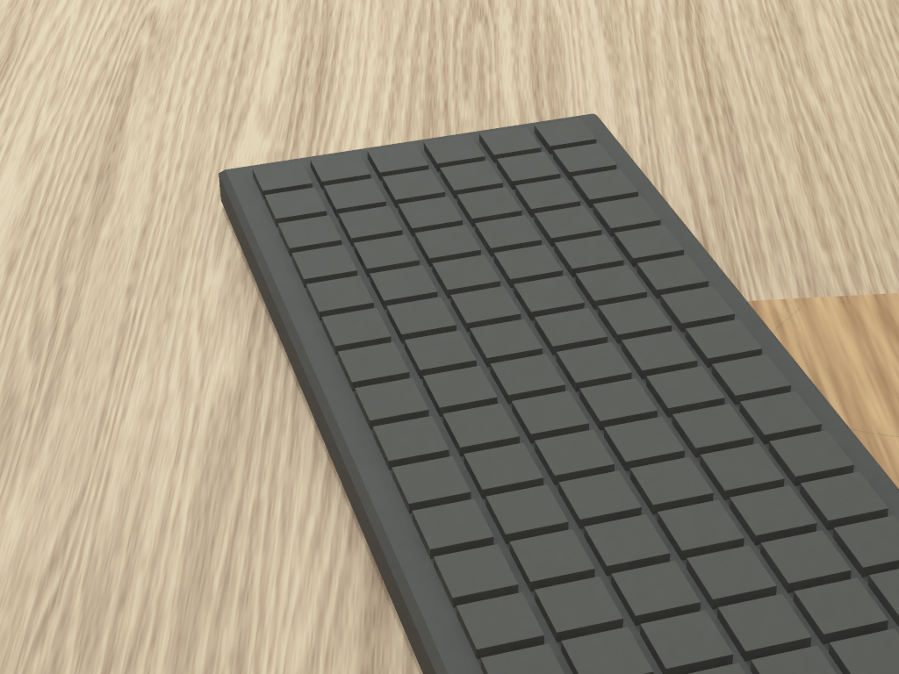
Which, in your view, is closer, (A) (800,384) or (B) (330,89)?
(A) (800,384)

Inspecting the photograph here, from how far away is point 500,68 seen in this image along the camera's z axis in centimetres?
76.5

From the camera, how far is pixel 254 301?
0.630 m

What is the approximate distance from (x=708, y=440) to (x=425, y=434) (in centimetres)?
7.3

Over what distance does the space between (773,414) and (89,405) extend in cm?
19.0

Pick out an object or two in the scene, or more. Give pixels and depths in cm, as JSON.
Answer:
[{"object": "keyboard", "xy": [566, 415], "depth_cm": 54.5}]

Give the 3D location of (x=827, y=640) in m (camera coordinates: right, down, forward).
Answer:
(0.085, 0.069, 0.471)

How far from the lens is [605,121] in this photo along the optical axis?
727mm

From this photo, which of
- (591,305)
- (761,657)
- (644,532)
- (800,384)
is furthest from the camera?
(591,305)

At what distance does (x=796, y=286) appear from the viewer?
63.1 cm

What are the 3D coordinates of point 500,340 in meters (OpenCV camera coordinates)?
(0.014, 0.001, 0.577)

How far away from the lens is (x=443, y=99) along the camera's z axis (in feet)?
2.443

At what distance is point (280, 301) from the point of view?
0.604 meters

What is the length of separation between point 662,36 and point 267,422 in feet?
0.931

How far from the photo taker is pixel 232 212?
65.9 cm

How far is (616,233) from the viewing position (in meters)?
0.626

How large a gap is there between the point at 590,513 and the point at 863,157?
242 millimetres

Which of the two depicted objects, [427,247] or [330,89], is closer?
[427,247]
